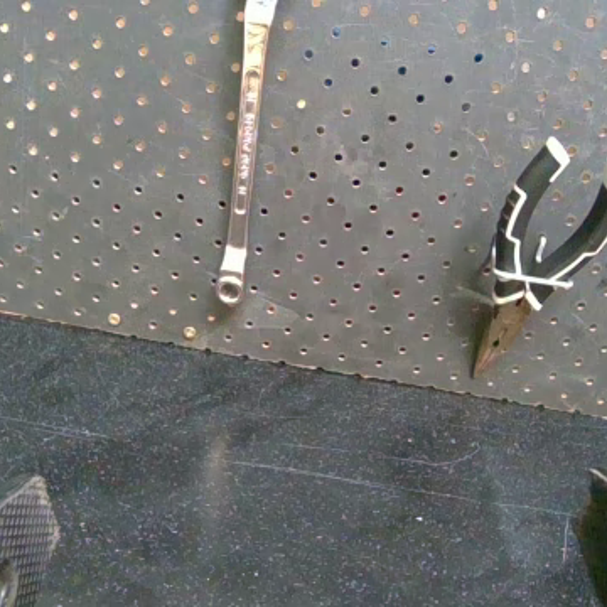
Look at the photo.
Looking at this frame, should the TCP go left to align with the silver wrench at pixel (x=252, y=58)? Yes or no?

Yes

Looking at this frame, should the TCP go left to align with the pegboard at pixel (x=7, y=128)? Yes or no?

Yes

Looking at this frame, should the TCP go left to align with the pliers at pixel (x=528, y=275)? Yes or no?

No

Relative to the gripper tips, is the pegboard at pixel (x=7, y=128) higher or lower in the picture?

Higher

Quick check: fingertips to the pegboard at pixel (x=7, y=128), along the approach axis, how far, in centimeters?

25.4 centimeters

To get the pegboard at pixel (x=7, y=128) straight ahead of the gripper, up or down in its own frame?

Up

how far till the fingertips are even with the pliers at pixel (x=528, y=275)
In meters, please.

0.217 meters

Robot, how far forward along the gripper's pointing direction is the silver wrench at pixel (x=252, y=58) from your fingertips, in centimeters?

23.6 centimeters

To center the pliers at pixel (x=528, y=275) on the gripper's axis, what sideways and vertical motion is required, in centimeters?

11.3 centimeters right, 4.7 centimeters down

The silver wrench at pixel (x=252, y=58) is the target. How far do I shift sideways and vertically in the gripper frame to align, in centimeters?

4.1 centimeters left, 6.3 centimeters up

